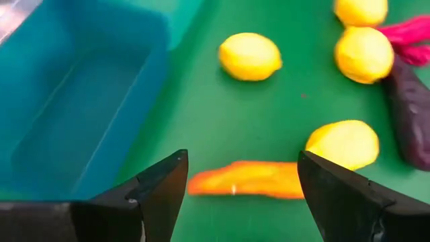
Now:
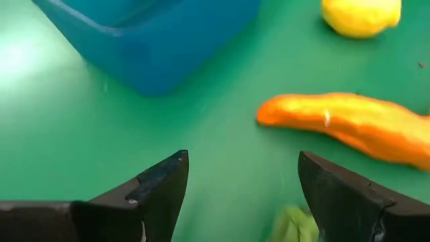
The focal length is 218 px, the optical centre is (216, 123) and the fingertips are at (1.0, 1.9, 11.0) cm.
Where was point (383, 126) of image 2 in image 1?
[271, 186]
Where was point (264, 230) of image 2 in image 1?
out of view
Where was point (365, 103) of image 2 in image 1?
[257, 168]
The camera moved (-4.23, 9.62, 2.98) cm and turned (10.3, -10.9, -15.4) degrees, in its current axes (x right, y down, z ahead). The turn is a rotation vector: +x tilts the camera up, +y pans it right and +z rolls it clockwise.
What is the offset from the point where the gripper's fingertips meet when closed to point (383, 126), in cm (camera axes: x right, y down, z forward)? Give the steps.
In image 1: (271, 186)
Lens distortion: small
Without the rotation = (271, 186) rotated by (-10.3, 10.9, 15.4) degrees = (296, 258)
Disparity in y = 258 - 126 = 132 px
Pixels from centre = 258 - 123 = 135 px
Depth = (focal length * move down - pixels from centre * move ahead) / disparity = (218 * 9.62 - 135 * 2.98) / 132 = (2097.16 - 402.3) / 132 = 1694.86 / 132 = 12.8 cm
Right of the camera = (x - centre x) * depth / focal length = (383 - 216) * 12.8 / 218 = 9.8 cm
Down from the camera = (y - centre y) * depth / focal length = (126 - 123) * 12.8 / 218 = 0.2 cm
Offset = (right, down, depth) - fingertips = (9.8, 0.2, 12.8) - (1.0, 1.9, 11.0) = (8.8, -1.7, 1.8) cm
Between the fingers? no
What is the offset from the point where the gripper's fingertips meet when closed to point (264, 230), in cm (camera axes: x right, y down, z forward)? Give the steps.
In image 1: out of view, so can't triangulate
Depth by eye ~ 12.9 cm
Right of the camera = (x - centre x) * depth / focal length = (264 - 216) * 12.9 / 218 = 2.8 cm
Down from the camera = (y - centre y) * depth / focal length = (230 - 123) * 12.9 / 218 = 6.3 cm
Offset = (right, down, depth) - fingertips = (2.8, 6.3, 12.9) - (1.0, 1.9, 11.0) = (1.8, 4.4, 1.9) cm
Between the fingers? no
